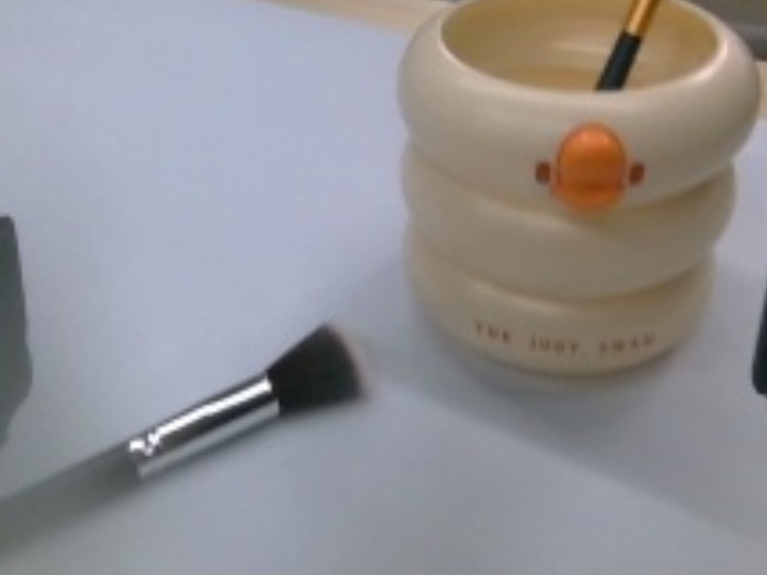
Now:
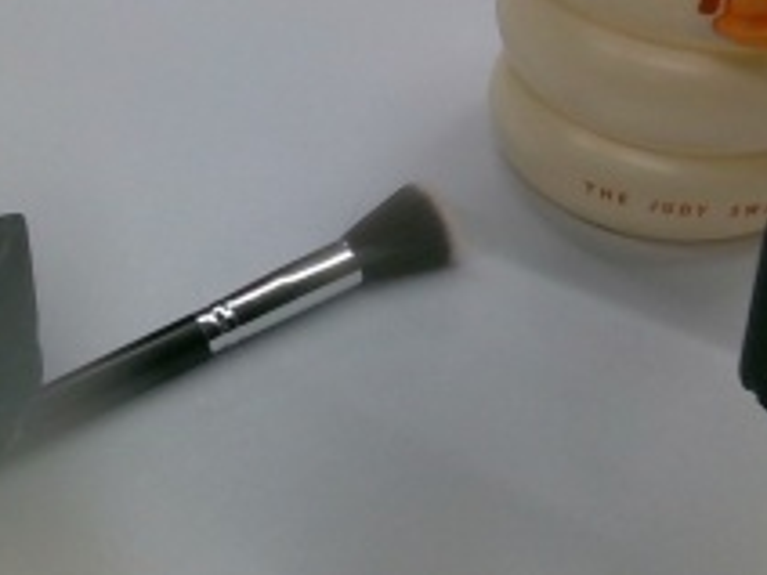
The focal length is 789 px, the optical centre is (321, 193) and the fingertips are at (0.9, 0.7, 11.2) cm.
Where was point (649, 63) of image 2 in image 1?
[522, 222]
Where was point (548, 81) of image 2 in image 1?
[442, 237]
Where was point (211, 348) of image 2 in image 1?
[140, 474]
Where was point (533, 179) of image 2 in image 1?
[438, 318]
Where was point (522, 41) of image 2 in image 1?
[422, 206]
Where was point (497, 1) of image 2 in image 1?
[401, 173]
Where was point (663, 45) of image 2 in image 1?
[525, 207]
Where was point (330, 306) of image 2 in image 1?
[249, 436]
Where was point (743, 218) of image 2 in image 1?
[612, 354]
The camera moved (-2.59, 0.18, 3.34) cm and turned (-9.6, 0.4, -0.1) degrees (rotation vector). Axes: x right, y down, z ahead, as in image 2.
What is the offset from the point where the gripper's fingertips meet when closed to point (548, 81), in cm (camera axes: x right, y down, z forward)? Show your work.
Same point in image 1: (442, 237)
Lens distortion: small
With the camera's turn undone = (442, 237) rotated by (9.6, -0.4, 0.1) degrees = (437, 105)
Shift in x = 437 - 548 = -111 px
Pixels from centre = 437 - 321 = 116 px
Depth = (focal length * move right - pixels from centre * move ahead) / shift = (789 * (-2.59) - 116 * 3.34) / (-111) = (-2043.51 - 387.44) / (-111) = -2430.95 / (-111) = 21.9 cm
Right of the camera = (x - centre x) * depth / focal length = (548 - 321) * 21.9 / 789 = 6.3 cm
Down from the camera = (y - centre y) * depth / focal length = (81 - 193) * 21.9 / 789 = -3.1 cm
Offset = (right, down, depth) - fingertips = (6.3, -3.1, 21.9) - (0.9, 0.7, 11.2) = (5.4, -3.8, 10.7) cm
Between the fingers? no
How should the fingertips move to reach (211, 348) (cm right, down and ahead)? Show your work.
Same point in image 1: (140, 474)
Lens distortion: small
With the camera's turn undone = (140, 474) rotated by (9.6, -0.4, 0.1) degrees = (142, 332)
Shift in x = 142 - 211 = -69 px
Pixels from centre = 142 - 321 = -179 px
Depth = (focal length * move right - pixels from centre * move ahead) / shift = (789 * (-2.59) - (-179) * 3.34) / (-69) = (-2043.51 - (-597.86)) / (-69) = -1445.65 / (-69) = 21.0 cm
Right of the camera = (x - centre x) * depth / focal length = (211 - 321) * 21.0 / 789 = -2.9 cm
Down from the camera = (y - centre y) * depth / focal length = (348 - 193) * 21.0 / 789 = 4.1 cm
Offset = (right, down, depth) - fingertips = (-2.9, 4.1, 21.0) - (0.9, 0.7, 11.2) = (-3.8, 3.4, 9.8) cm
Between the fingers? no
